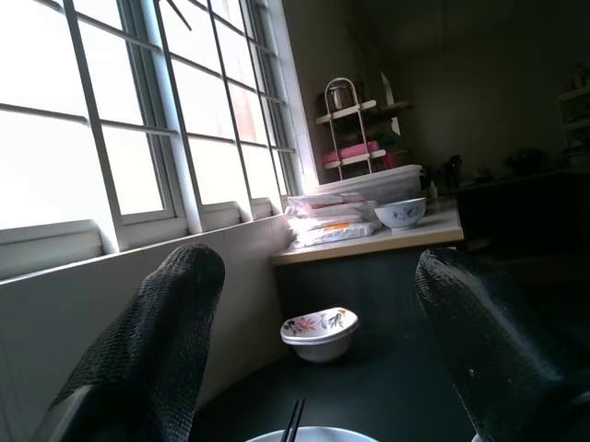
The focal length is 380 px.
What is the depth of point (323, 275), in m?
0.81
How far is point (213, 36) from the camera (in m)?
0.91
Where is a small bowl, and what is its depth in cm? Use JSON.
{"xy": [400, 215], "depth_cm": 79.7}
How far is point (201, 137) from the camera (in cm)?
81.0
